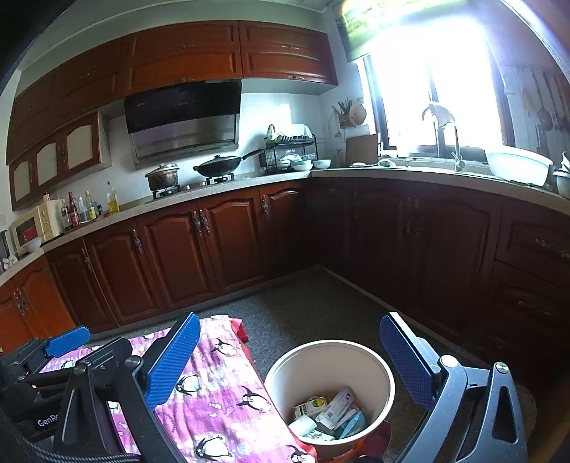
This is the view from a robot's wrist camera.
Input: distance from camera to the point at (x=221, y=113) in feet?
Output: Approx. 4.5ft
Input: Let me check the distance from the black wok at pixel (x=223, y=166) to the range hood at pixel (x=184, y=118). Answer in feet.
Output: Approx. 1.8ft
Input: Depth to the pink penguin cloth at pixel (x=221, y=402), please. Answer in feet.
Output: Approx. 0.9ft
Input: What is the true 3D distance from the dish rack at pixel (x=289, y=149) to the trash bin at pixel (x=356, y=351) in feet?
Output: Approx. 5.9ft
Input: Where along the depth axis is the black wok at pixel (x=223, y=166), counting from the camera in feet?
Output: Approx. 4.5ft
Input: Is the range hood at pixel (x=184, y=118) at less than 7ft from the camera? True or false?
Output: True
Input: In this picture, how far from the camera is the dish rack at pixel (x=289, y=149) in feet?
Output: Approx. 6.0ft
